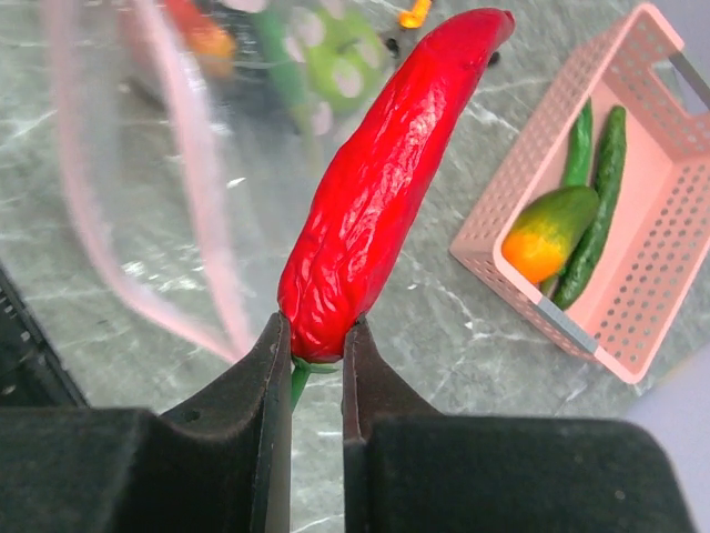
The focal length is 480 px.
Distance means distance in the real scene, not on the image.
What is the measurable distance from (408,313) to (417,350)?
0.036 metres

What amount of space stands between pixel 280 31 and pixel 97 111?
0.149 m

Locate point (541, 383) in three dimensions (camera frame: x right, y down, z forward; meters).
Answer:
(0.197, 0.123, 0.512)

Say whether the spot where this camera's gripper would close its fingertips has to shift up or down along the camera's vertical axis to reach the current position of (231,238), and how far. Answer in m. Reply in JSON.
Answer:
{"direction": "up", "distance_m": 0.041}

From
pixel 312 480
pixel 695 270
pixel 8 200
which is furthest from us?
pixel 695 270

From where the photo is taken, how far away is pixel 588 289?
0.529 metres

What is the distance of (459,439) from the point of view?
0.107 ft

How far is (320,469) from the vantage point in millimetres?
423

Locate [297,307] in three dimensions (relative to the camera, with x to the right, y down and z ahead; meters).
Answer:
(-0.016, 0.011, 0.134)

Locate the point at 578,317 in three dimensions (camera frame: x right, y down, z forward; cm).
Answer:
(24.1, 5.4, 52.4)

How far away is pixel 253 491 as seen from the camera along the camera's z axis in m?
0.063

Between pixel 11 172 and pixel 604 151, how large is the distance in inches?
21.17

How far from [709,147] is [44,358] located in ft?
2.188

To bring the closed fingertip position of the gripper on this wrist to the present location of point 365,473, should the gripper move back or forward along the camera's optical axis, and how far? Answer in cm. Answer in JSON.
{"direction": "back", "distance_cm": 10.2}

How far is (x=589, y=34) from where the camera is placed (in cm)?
52.5

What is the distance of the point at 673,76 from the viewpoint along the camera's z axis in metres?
0.512

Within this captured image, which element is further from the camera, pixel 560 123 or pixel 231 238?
pixel 560 123

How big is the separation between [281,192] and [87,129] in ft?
0.500

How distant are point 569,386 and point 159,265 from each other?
435mm

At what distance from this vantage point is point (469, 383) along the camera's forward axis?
47.8 centimetres

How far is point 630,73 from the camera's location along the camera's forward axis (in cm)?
50.0

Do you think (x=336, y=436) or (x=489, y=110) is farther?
(x=489, y=110)

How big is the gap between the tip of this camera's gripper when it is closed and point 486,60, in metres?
0.100

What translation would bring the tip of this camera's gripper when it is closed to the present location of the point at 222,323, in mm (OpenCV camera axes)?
(-98, 28, 240)

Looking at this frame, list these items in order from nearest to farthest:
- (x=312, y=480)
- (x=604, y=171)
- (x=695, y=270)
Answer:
(x=312, y=480) < (x=695, y=270) < (x=604, y=171)

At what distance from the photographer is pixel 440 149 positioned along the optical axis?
143mm

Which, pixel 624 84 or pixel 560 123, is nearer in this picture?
pixel 560 123
